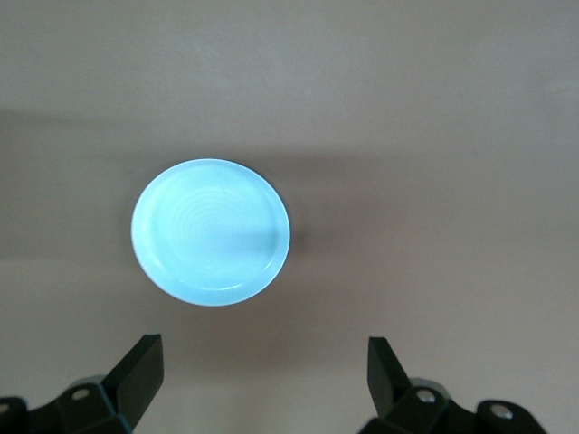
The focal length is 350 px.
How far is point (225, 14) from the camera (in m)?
0.368
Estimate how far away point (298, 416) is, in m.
0.521
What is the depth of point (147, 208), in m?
0.414
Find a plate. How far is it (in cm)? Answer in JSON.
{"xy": [210, 225], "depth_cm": 42.8}
